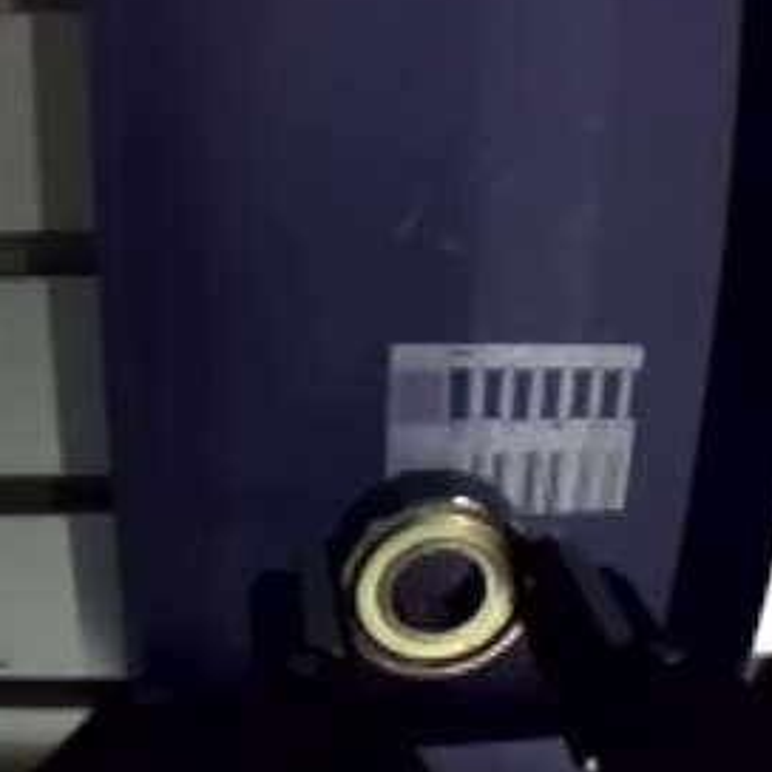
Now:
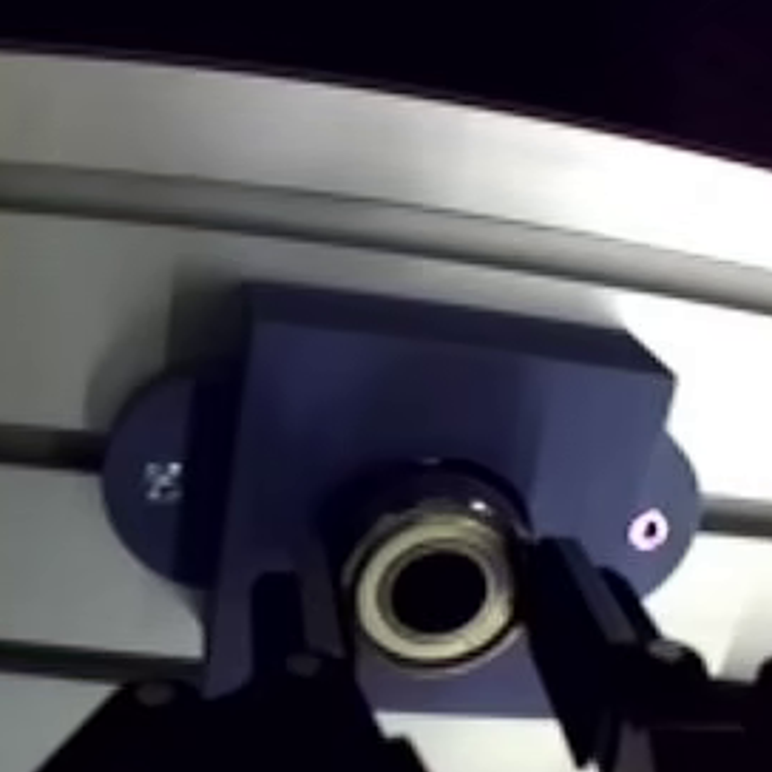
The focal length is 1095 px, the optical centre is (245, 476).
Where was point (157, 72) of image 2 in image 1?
out of view
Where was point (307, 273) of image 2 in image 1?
out of view
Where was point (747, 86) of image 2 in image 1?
out of view
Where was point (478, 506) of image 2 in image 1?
moved
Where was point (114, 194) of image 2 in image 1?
out of view
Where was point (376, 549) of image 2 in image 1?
moved
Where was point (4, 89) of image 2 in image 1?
out of view
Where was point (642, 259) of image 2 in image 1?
out of view
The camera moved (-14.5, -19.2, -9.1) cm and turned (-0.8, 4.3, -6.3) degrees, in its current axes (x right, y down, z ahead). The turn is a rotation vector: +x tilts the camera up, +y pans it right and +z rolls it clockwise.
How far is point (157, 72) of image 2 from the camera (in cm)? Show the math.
In image 1: out of view, so can't triangulate
Estimated depth ~ 17.7 cm
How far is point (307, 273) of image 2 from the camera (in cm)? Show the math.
In image 1: out of view, so can't triangulate
Estimated depth ~ 19.4 cm
